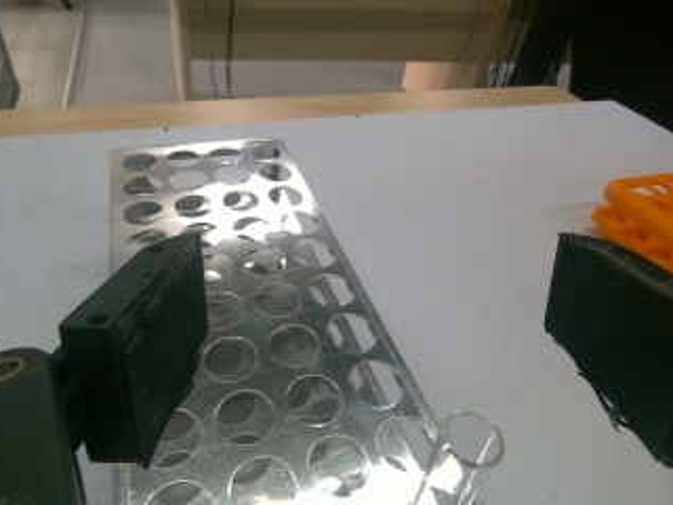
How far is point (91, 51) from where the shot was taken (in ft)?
7.58

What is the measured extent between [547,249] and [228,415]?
299 mm

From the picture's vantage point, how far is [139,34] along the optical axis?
8.517ft

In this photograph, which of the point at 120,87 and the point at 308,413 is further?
the point at 120,87

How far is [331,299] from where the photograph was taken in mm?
190

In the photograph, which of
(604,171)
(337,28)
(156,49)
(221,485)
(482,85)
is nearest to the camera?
(221,485)

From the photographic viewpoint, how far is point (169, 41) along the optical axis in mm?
2567

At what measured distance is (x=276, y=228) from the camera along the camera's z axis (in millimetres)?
221

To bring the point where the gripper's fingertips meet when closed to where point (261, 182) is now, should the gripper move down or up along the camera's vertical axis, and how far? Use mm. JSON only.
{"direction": "up", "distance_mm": 41}

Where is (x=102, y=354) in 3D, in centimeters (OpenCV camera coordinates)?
(-3.3, 1.4, 6.3)

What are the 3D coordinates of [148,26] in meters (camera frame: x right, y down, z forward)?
(-1.133, -1.363, 2.719)

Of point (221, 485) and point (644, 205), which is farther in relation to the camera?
point (644, 205)

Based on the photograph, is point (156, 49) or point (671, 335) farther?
point (156, 49)

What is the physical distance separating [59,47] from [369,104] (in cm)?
242.7

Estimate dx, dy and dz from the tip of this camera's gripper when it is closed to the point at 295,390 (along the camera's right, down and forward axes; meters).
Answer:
(-0.022, 0.045, 0.045)

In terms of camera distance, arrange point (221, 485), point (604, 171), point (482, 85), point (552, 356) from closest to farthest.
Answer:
point (221, 485)
point (552, 356)
point (604, 171)
point (482, 85)

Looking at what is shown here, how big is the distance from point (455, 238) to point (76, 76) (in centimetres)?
227.1

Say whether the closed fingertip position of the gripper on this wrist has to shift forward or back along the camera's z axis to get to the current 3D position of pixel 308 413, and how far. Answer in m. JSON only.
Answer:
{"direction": "forward", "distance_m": 0.039}

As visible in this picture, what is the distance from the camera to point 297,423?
0.15 meters

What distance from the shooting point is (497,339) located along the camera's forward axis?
28.3 centimetres

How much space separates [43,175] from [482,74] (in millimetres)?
1724

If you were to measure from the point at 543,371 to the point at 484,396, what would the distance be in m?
0.04

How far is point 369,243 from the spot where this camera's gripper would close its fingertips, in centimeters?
22.8

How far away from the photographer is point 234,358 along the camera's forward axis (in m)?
0.16

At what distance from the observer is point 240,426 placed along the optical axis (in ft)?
0.47

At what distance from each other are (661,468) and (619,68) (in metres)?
1.34

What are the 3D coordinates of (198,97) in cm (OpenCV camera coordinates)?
(-48.8, -54.8, 160.9)
